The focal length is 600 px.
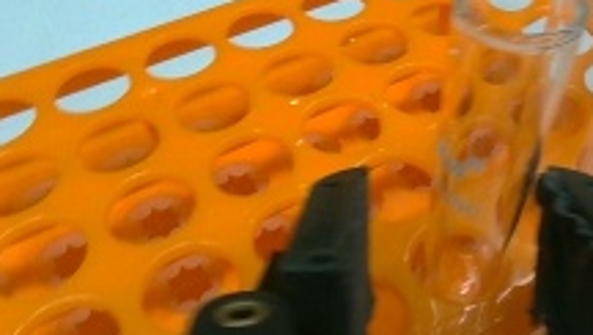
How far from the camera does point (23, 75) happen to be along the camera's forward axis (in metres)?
0.16

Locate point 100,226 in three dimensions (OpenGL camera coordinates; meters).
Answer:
(-0.038, -0.012, -0.128)

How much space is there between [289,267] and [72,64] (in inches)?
4.42

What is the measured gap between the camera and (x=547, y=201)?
8.4 cm

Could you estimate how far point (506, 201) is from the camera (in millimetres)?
80

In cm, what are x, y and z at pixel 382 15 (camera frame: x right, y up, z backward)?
(2.4, 4.2, -16.6)

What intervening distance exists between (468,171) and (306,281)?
0.03 meters

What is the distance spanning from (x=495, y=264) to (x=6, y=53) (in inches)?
8.94

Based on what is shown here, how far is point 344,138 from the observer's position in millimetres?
139

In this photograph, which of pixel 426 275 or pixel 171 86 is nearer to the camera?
pixel 426 275

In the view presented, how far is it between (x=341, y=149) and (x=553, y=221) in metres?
0.06

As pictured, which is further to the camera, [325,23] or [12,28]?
[12,28]

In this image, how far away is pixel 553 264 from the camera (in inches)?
3.23

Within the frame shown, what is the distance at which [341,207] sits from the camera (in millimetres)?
88

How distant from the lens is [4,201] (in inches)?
5.45

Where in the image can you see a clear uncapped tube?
(492, 127)

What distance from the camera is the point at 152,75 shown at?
16.8cm

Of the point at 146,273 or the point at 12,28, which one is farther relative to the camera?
the point at 12,28
